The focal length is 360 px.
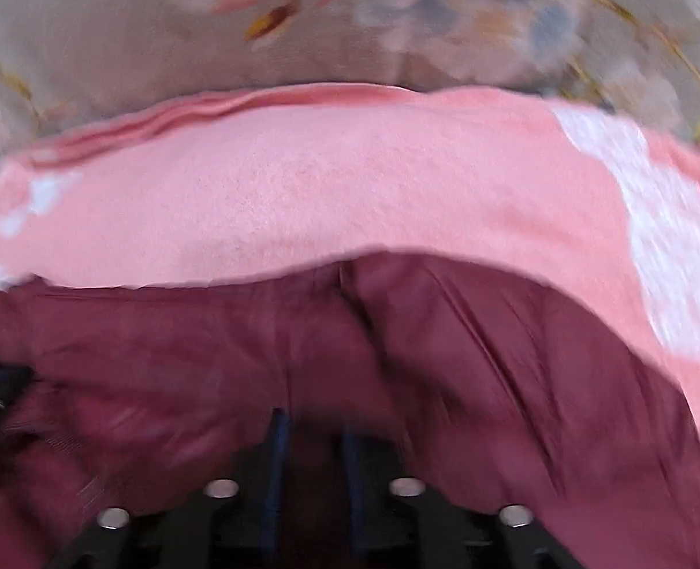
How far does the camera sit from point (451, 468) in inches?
4.05

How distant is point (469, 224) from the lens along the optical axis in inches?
7.65

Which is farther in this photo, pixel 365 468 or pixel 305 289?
pixel 305 289

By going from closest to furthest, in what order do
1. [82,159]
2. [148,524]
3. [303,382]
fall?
[148,524], [303,382], [82,159]

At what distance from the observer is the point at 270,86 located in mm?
292

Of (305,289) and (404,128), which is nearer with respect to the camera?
(305,289)

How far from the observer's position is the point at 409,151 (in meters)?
0.225

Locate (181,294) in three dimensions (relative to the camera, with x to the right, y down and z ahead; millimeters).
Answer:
(-88, 4, 173)

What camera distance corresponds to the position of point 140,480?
0.109 meters

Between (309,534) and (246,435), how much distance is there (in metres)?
0.042

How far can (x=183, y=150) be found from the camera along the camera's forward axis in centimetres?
28.9

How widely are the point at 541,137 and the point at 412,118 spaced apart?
111mm

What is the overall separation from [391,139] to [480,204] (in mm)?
77

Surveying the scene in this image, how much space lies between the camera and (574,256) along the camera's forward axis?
0.591 feet

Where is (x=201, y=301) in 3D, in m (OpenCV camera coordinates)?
(-0.074, 0.007, 0.169)

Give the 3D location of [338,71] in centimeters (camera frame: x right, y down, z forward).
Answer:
(-0.5, -19.3, 28.2)

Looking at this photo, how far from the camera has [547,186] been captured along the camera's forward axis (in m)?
0.215

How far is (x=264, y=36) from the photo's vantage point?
0.779 feet

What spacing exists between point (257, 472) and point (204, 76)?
326mm

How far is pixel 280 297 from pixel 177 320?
54 mm

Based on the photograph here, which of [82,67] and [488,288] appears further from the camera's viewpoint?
[82,67]

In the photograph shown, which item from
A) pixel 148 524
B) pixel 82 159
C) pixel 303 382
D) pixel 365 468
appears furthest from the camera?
pixel 82 159

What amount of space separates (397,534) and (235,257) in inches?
6.77
